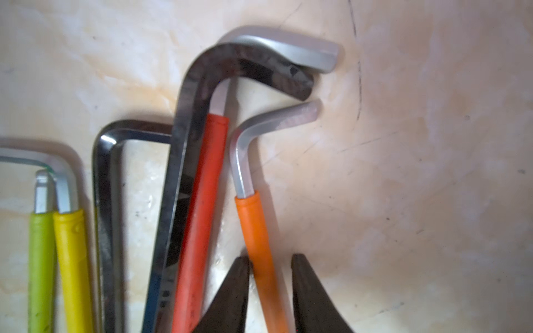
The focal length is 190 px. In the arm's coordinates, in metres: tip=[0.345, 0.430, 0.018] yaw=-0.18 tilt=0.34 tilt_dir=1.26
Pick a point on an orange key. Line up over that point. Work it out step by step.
Orange key: pixel (255, 227)
Spot straight below the gripper: (276, 273)
Gap right in the picture ~ -0.011 m
Gap up in the picture ~ 0.025 m
Picture right, in the arm's axes = (cos(yaw), sin(yaw)) = (cos(-0.18), sin(-0.18)) = (0.984, -0.179)
Picture up, in the arm's axes = (-sin(yaw), cos(yaw)) = (0.179, 0.984)
Move = gap right * picture right + gap up * picture up = -0.011 * (0.984, -0.179) + 0.025 * (0.179, 0.984) = (-0.006, 0.027) m
Target = tip + move = (0.345, 0.430) + (-0.006, 0.027) = (0.339, 0.457) m
Distance to move = sqrt((-0.006)**2 + 0.027**2) = 0.028 m
Lined up already (within 0.02 m)? 0.028 >= 0.02, so no
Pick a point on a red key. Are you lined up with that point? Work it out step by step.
Red key: pixel (201, 202)
Spot straight below the gripper: (276, 273)
Gap right in the picture ~ -0.033 m
Gap up in the picture ~ 0.037 m
Picture right, in the arm's axes = (cos(yaw), sin(yaw)) = (cos(-0.18), sin(-0.18)) = (0.984, -0.179)
Picture up, in the arm's axes = (-sin(yaw), cos(yaw)) = (0.179, 0.984)
Move = gap right * picture right + gap up * picture up = -0.033 * (0.984, -0.179) + 0.037 * (0.179, 0.984) = (-0.026, 0.042) m
Target = tip + move = (0.345, 0.430) + (-0.026, 0.042) = (0.319, 0.472) m
Distance to move = sqrt((-0.026)**2 + 0.042**2) = 0.049 m
Lined up (within 0.02 m)? 0.049 >= 0.02, so no
